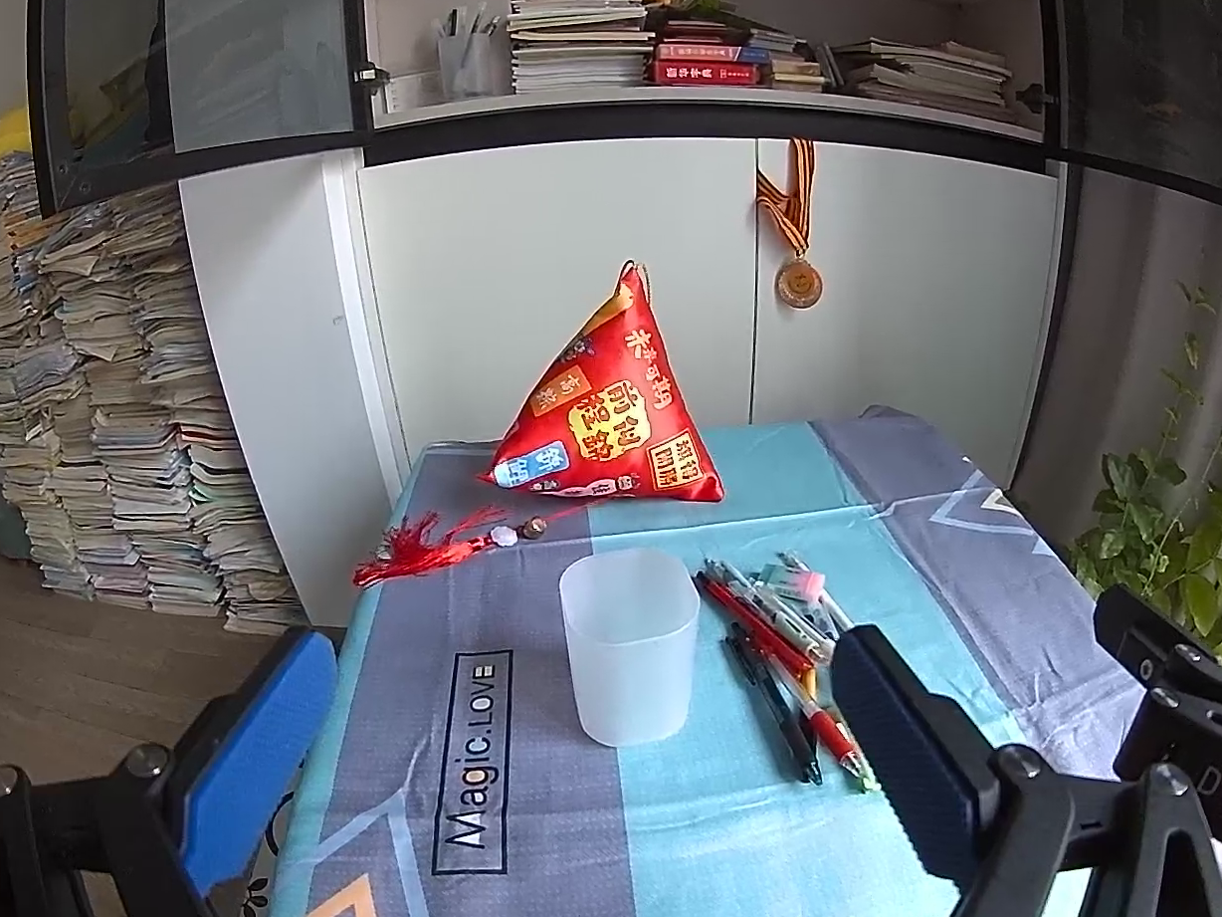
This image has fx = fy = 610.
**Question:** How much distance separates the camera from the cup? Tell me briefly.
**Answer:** Approximately 0.279 m.

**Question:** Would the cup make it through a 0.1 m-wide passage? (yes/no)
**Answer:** Yes.

